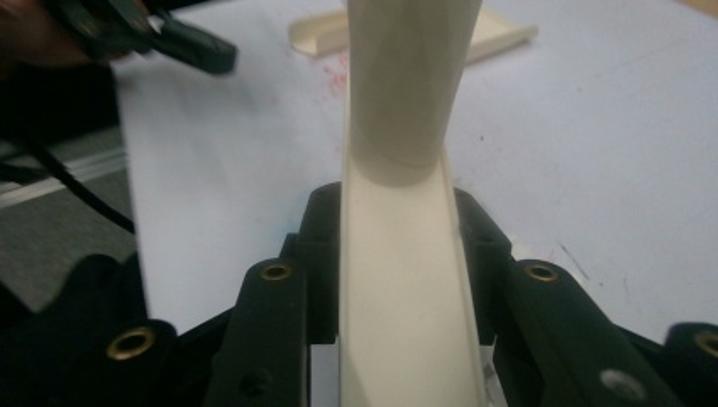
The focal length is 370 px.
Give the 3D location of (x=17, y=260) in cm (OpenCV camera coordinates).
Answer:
(-93.6, 15.7, 100.5)

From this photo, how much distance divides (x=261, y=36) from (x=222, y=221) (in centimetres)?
21.0

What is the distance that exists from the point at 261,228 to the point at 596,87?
0.872 feet

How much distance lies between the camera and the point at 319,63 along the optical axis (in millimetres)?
315

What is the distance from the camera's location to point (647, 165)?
9.01 inches

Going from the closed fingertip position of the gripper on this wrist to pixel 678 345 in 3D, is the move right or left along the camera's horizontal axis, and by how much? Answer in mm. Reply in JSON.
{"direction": "right", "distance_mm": 42}

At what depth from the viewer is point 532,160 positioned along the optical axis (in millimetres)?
236

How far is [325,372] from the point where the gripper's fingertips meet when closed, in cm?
9.2

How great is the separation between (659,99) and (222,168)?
31.5cm

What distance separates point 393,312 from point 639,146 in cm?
24.8

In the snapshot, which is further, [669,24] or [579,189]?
[669,24]

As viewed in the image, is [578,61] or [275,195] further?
[578,61]

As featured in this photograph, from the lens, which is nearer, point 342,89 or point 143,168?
point 143,168

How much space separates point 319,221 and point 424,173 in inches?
1.18

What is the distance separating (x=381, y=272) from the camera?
0.080 meters

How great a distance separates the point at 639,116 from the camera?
0.256 metres

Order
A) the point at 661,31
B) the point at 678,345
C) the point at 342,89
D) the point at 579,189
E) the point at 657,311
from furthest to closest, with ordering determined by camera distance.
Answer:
1. the point at 661,31
2. the point at 342,89
3. the point at 579,189
4. the point at 657,311
5. the point at 678,345

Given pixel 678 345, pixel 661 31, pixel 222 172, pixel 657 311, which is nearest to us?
pixel 678 345

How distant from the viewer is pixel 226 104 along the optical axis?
287 millimetres

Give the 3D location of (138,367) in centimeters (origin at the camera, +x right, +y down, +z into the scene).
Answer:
(-3.2, 2.4, 5.4)

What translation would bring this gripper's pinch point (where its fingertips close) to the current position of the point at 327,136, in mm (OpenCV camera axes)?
(-30, -53, 147)

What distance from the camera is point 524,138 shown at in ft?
0.816

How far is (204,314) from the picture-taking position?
18.6 centimetres

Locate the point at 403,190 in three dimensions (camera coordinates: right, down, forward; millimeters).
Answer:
(12, -3, 94)

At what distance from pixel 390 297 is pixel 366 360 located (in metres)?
0.013

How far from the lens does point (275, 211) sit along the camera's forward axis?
8.76 inches

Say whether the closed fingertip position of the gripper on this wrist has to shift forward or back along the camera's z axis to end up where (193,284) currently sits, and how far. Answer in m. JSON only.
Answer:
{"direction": "forward", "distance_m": 0.084}
